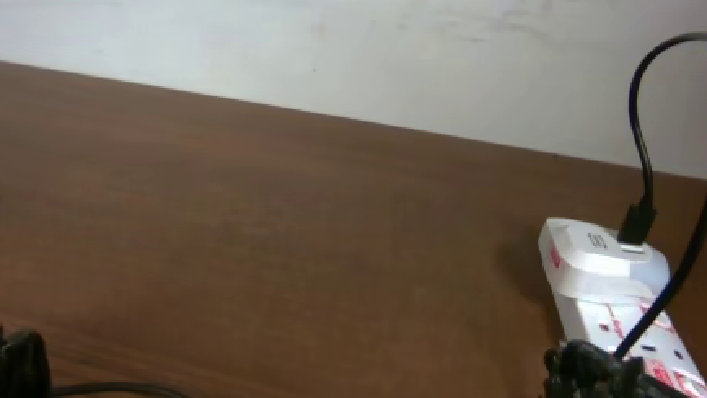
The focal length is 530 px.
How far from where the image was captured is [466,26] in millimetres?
562

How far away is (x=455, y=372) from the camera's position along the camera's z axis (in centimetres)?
32.9

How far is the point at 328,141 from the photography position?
57.2 centimetres

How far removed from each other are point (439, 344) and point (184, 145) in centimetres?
31.3

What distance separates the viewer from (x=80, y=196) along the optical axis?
41.5 centimetres

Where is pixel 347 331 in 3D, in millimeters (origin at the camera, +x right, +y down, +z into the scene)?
(-4, 84, 342)

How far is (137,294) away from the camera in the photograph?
0.336 m

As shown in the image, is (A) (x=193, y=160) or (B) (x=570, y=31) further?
(B) (x=570, y=31)

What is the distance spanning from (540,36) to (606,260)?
0.295 meters

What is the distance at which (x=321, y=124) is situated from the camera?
1.980ft

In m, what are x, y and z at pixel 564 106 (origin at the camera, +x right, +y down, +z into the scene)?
(0.231, -0.102, 0.599)

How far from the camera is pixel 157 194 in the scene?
1.425ft

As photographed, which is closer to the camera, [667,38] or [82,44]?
[667,38]

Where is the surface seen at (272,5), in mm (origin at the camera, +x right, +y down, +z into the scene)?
(-89, -213, 567)

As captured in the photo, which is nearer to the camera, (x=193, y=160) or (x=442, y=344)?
(x=442, y=344)

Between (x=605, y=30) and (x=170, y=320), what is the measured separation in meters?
0.501

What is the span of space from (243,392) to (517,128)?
17.67 inches

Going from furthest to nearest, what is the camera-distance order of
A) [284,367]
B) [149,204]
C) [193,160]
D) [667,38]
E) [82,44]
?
1. [82,44]
2. [667,38]
3. [193,160]
4. [149,204]
5. [284,367]

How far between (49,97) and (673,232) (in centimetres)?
65.5

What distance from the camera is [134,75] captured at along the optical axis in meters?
0.625

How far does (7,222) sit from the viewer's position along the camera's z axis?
37.2 centimetres

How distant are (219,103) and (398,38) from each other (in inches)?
8.67

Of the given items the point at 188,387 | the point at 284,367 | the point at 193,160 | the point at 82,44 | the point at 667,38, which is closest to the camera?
the point at 188,387
